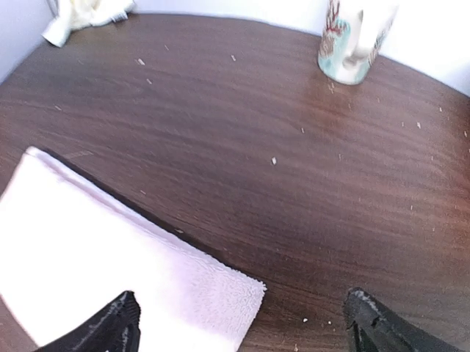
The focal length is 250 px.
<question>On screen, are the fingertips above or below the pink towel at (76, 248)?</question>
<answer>below</answer>
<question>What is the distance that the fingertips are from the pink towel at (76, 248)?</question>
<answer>183 millimetres</answer>
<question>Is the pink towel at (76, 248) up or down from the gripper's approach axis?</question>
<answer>down</answer>
